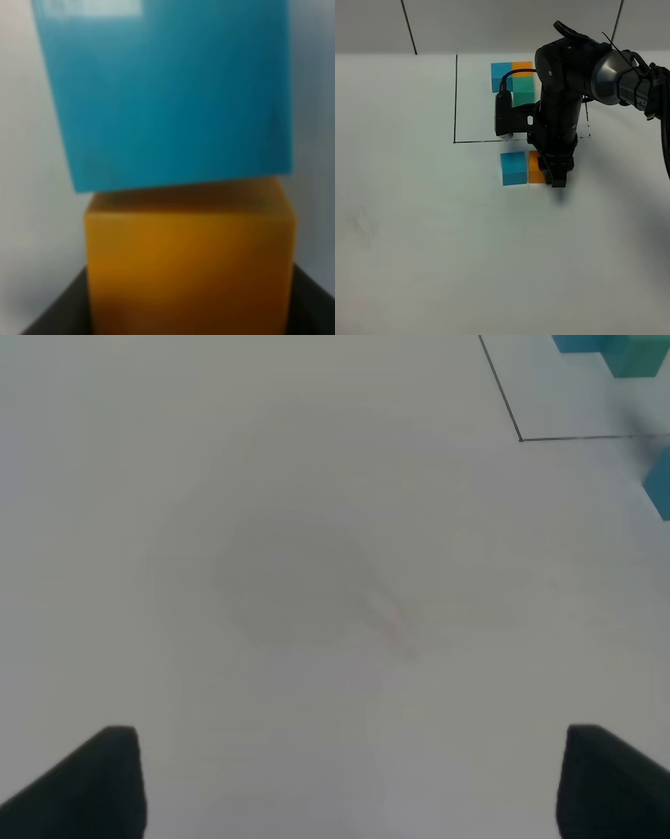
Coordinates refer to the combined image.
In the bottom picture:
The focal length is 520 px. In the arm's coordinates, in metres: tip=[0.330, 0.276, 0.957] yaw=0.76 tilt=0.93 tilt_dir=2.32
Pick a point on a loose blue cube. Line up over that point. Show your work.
Loose blue cube: at (660, 484)
Going straight down, the gripper lands at: (325, 831)
Gap right in the image ≈ 0.253 m
Gap up in the image ≈ 0.238 m
Image right, in the arm's axes = (cos(yaw), sin(yaw)) = (cos(0.76), sin(0.76)) = (0.725, 0.689)
Image up, in the arm's axes = (-sin(yaw), cos(yaw)) = (-0.689, 0.725)
Move = gap right × image right + gap up × image up = 0.253 × (0.725, 0.689) + 0.238 × (-0.689, 0.725) = (0.019, 0.347) m
New position = tip + move = (0.330, 0.276) + (0.019, 0.347) = (0.349, 0.623) m
Length of the move = √(0.019² + 0.347²) = 0.348 m
Lined up before the move (within 0.02 m)? 0.348 ≥ 0.02, so no
